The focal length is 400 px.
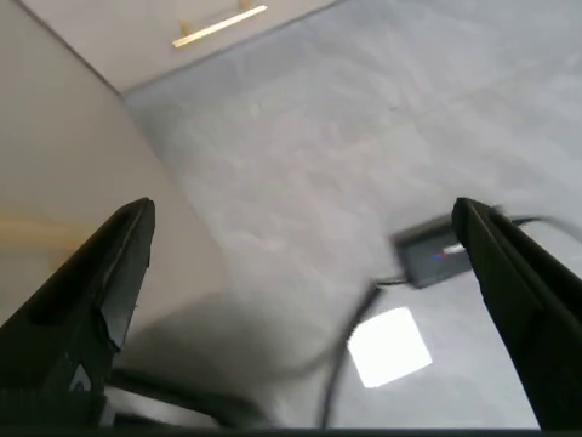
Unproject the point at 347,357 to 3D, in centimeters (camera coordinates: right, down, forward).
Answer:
(10.8, 26.8, 76.9)

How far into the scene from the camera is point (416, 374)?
0.76 meters

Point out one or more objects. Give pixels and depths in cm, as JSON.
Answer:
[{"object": "small dark box", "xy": [438, 253], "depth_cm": 75.4}]

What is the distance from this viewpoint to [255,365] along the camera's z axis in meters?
0.77

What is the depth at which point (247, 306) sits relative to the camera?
2.528 ft

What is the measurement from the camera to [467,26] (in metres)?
0.82

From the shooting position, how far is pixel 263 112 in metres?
0.80

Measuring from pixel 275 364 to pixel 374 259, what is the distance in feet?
0.92

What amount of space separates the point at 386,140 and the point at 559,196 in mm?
358

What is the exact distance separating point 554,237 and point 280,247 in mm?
534

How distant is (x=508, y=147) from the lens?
0.81 metres

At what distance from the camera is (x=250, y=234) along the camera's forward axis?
0.78 metres

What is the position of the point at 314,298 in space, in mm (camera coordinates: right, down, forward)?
(45, 155, 775)

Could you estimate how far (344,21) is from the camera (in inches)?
31.98

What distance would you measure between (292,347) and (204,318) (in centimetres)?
18.1
